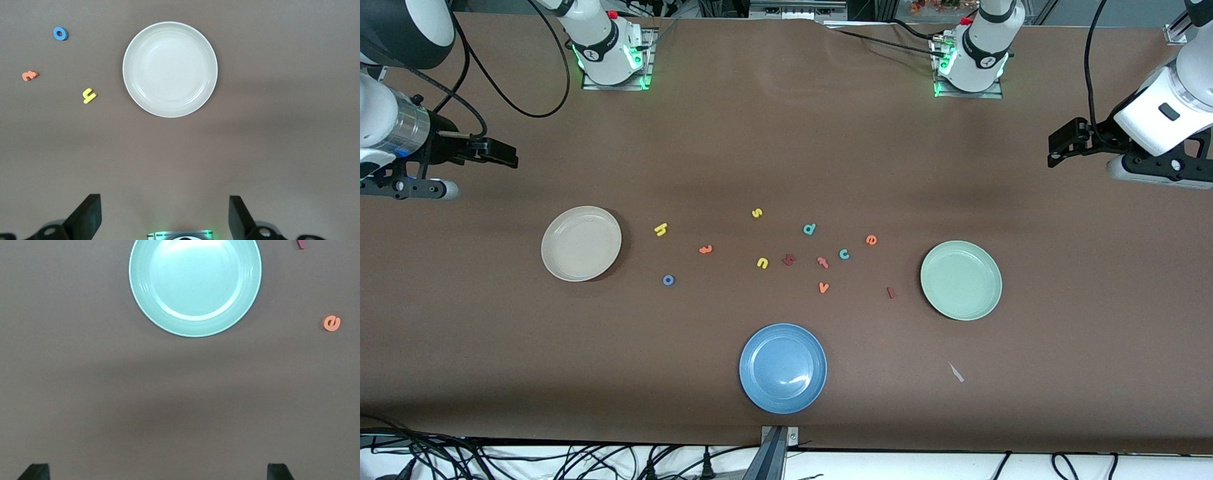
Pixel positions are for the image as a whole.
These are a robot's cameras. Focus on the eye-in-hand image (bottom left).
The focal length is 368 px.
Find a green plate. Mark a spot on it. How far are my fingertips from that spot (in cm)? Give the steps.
Where the fingertips would meet: pixel (159, 471), depth: about 16.4 cm
Green plate: pixel (196, 268), depth: about 56.3 cm
Ahead = object depth - fingertip depth = 56.3 - 16.4 = 39.9 cm
Right of the fingertips: about 3.1 cm
Down from the fingertips: about -15.9 cm
Distance = sqrt(ahead^2 + right^2 + down^2) = sqrt(39.9^2 + 3.1^2 + (-15.9)^2) = 43.1 cm
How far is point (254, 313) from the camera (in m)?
0.58
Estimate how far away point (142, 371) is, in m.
0.59
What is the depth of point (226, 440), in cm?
61.2
